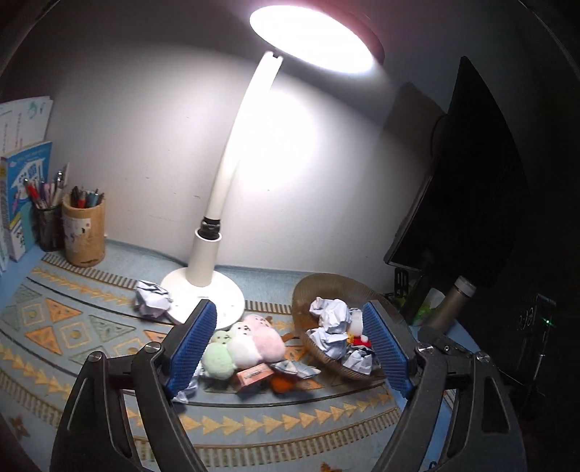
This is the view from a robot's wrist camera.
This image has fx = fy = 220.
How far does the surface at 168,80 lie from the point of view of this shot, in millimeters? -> about 268 millimeters
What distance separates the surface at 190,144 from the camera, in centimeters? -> about 33.9 centimeters
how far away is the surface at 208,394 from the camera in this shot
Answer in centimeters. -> about 23.0 centimeters
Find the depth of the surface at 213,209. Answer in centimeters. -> about 33.4 centimeters
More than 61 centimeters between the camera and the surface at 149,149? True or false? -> false
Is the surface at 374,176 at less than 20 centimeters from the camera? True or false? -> false
